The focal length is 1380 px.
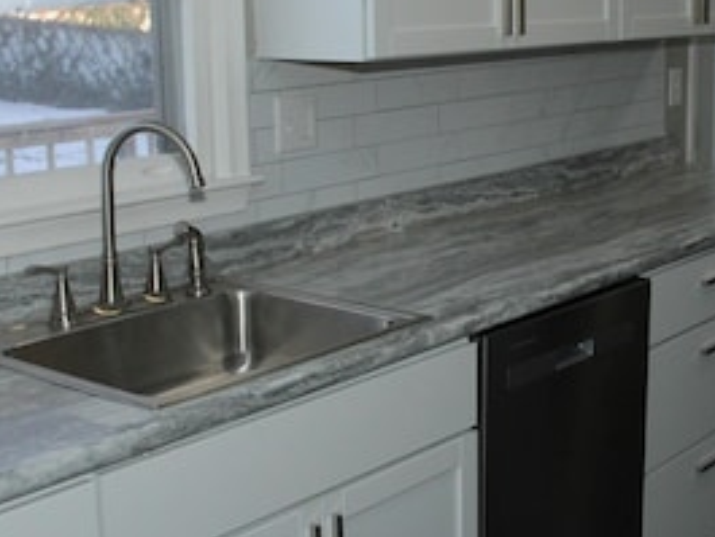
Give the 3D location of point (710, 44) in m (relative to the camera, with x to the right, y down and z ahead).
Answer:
(1.16, -0.73, 4.44)

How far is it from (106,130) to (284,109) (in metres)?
0.41

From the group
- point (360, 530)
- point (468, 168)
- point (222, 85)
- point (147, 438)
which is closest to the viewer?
point (147, 438)

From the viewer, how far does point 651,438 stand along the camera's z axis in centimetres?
311

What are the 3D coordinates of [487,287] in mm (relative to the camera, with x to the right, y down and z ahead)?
(252, 37, 2679)

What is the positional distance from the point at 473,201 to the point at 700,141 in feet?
4.19

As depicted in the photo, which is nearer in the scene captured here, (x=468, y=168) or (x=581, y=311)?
(x=581, y=311)

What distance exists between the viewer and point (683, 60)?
4.30 m

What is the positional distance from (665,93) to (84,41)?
210 centimetres

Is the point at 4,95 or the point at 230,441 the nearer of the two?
the point at 230,441

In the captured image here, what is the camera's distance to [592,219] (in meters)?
3.39

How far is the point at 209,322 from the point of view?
108 inches

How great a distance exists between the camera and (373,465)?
2.36m

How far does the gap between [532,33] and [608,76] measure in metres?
0.91

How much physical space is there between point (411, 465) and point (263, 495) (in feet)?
1.16

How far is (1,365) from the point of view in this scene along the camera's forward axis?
7.52 feet

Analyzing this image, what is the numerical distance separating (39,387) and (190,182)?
23.9 inches

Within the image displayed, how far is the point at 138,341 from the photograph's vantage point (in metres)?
2.61

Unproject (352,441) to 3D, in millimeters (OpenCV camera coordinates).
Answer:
(-7, 286, 2314)

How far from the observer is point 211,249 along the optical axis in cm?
289

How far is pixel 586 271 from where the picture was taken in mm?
2811

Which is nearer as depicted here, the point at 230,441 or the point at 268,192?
the point at 230,441

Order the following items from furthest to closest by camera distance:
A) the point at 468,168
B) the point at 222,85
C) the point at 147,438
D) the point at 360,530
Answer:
the point at 468,168 > the point at 222,85 > the point at 360,530 > the point at 147,438
